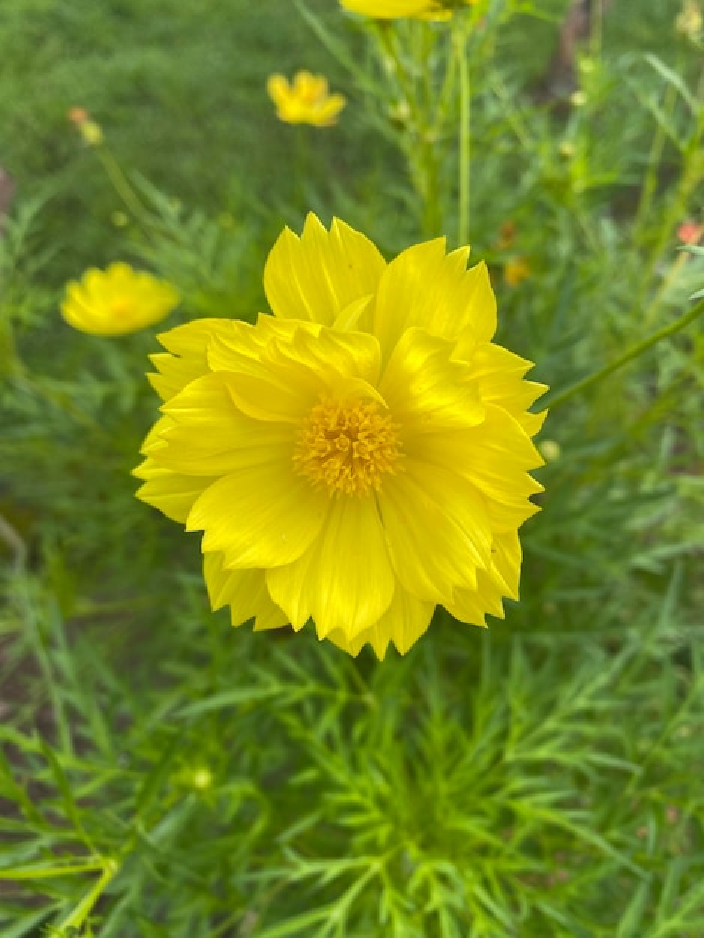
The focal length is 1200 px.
1. width of the pollen on flower center at [346, 447]?
1.4 cm
2. Tell me how far it is between the yellow petal at [339, 573] and the pollen on flower center at [346, 447].
(A) 3.6 cm (B) 1.7 cm
B
3. How far from the camera would you say the pollen on flower center at [346, 447] is?
(A) 16.5 cm (B) 29.8 cm (C) 9.1 cm
A
